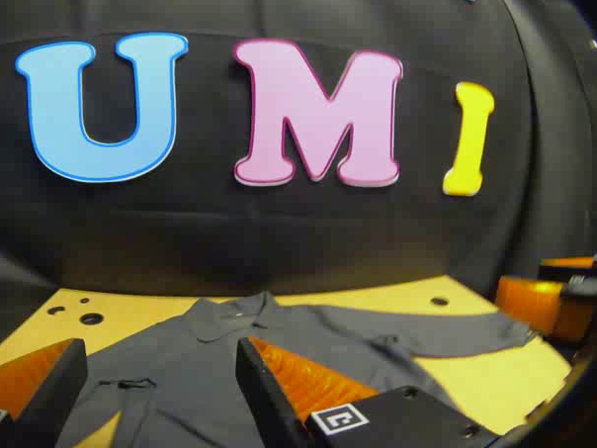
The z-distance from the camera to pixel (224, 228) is 24 in.
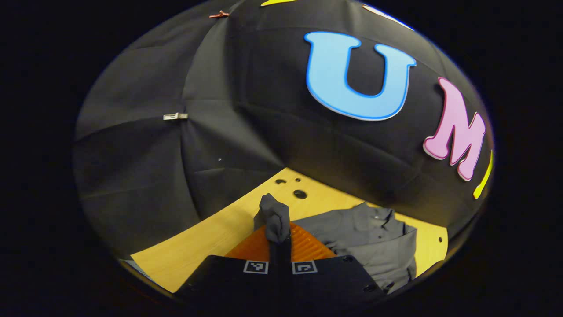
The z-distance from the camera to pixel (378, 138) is 13 in.
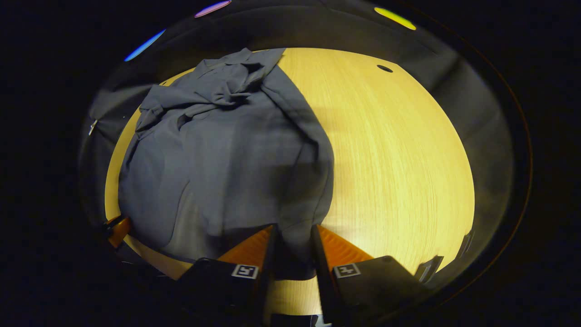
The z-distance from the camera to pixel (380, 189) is 6 in.
